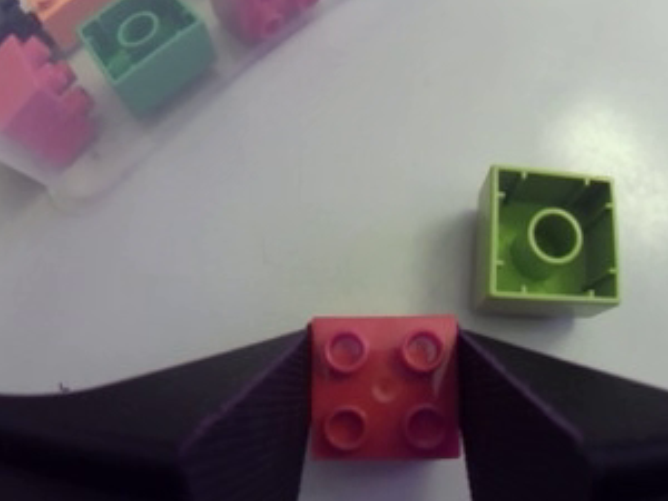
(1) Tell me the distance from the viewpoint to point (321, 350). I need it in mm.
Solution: 101 mm
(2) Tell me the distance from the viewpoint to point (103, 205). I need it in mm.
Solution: 143 mm
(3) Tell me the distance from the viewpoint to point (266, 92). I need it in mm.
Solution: 149 mm
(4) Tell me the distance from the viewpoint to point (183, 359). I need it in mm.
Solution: 128 mm
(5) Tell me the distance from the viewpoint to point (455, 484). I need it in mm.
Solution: 113 mm
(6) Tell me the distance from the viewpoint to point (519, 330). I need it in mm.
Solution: 122 mm
